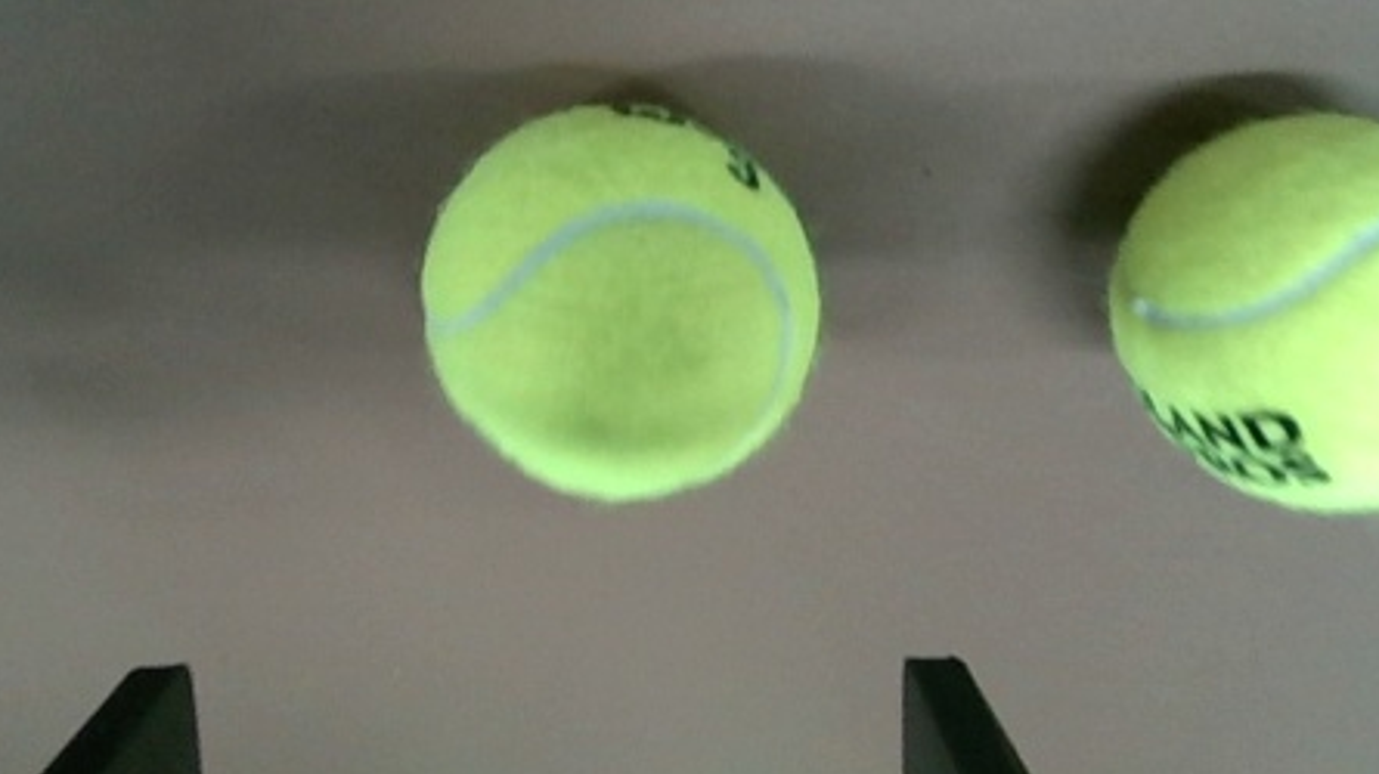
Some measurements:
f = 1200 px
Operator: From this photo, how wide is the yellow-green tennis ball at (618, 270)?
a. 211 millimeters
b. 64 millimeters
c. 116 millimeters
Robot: b.
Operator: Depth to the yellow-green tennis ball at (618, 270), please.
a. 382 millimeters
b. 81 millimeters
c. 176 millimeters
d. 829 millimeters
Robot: c.
